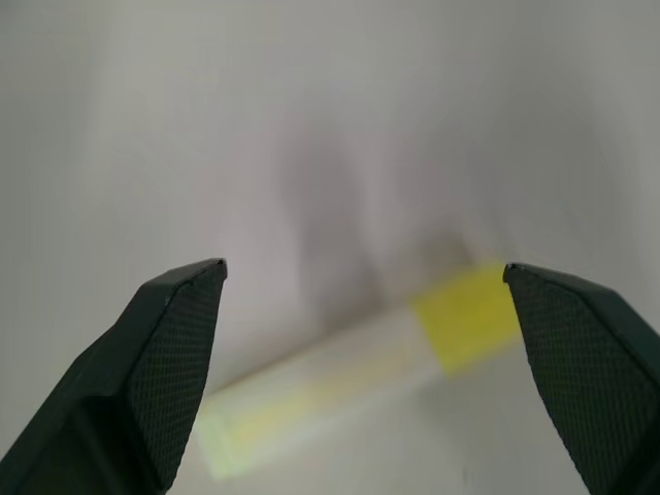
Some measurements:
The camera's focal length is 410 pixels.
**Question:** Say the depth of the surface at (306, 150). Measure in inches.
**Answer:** The distance between the lens and the surface at (306, 150) is 6 inches.

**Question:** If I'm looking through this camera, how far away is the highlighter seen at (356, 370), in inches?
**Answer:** The z-distance from the camera to the highlighter seen at (356, 370) is 5 inches.

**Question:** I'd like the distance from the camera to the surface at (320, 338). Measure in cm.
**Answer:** Measured from the camera, the surface at (320, 338) is 14 centimetres away.

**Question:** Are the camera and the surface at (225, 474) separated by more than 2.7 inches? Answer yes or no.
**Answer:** yes

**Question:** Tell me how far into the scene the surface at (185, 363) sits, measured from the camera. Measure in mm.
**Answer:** The surface at (185, 363) appears at a camera distance of 75 millimetres.

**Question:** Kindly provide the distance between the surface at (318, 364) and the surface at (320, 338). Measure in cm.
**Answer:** The segment joining the surface at (318, 364) and the surface at (320, 338) has a length of 1 centimetre.

